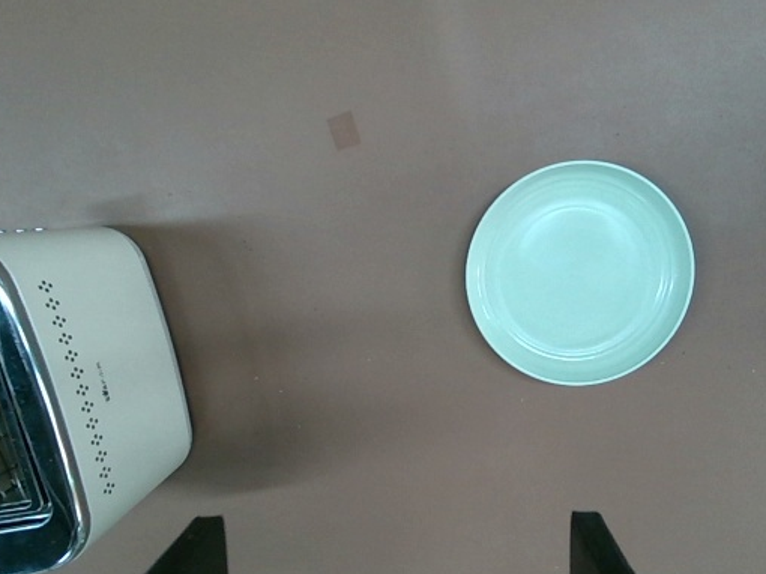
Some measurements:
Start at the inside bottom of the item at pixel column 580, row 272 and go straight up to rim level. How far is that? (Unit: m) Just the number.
0.013
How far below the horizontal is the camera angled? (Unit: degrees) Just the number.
78
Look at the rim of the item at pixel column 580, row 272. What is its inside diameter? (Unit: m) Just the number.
0.185
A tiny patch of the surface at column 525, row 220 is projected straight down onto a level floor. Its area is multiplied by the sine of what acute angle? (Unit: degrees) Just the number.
80
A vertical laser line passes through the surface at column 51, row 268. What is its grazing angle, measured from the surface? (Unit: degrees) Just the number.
0
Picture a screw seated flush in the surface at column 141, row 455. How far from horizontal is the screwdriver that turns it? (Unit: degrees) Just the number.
0
